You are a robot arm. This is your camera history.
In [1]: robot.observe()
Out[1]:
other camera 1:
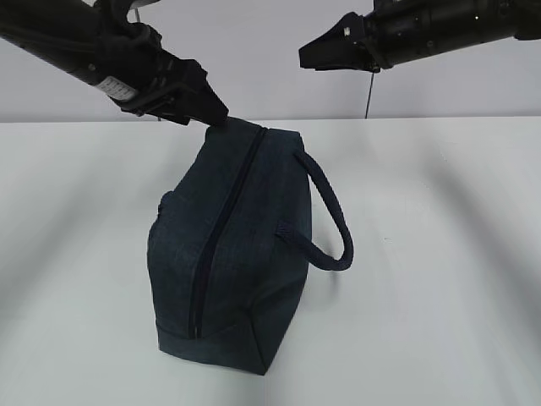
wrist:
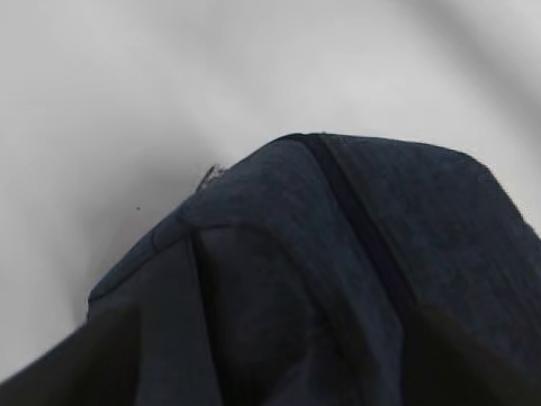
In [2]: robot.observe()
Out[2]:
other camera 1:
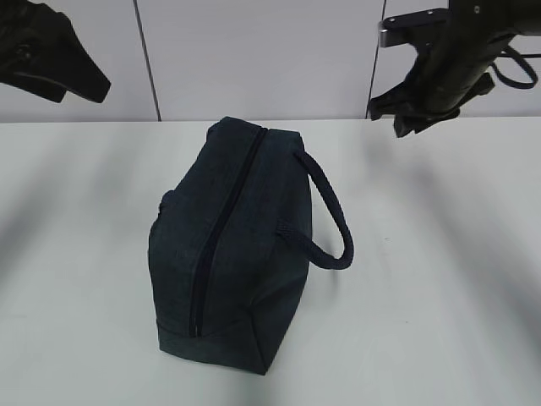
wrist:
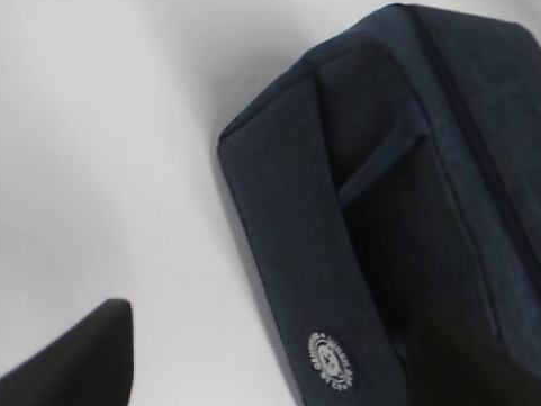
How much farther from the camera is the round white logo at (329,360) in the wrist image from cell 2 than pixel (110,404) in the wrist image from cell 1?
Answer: 9.0 in
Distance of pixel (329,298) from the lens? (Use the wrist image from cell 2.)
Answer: 12.2 in
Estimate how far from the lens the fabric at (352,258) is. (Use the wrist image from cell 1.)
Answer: 6.1 in
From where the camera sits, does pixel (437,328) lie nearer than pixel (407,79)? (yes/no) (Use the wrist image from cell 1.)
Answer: yes
